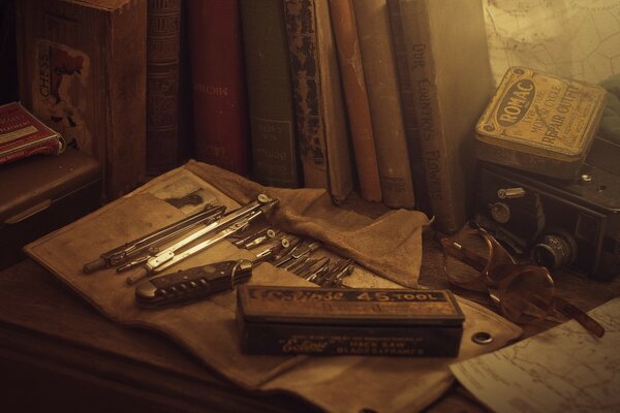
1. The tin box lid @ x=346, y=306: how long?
16.9 centimeters
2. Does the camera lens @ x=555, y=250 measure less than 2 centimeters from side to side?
no
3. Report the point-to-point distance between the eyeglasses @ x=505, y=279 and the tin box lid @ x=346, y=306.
15.9 centimeters
